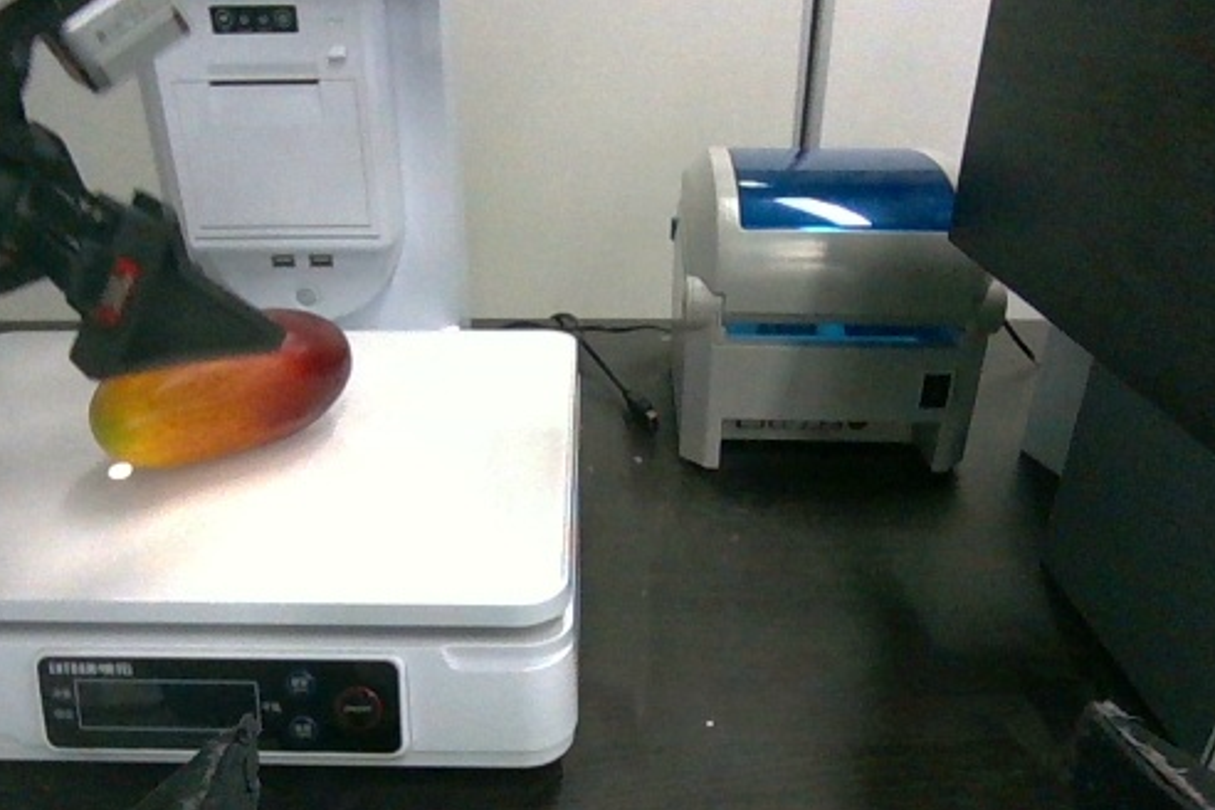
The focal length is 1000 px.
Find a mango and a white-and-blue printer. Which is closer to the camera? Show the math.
Mango: pixel (221, 393), depth: about 40.3 cm
White-and-blue printer: pixel (838, 290), depth: about 55.5 cm
Compare the depths: 40.3 < 55.5
Closer: mango
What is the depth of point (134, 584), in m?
0.351
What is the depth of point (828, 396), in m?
0.590
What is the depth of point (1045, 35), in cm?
38.6
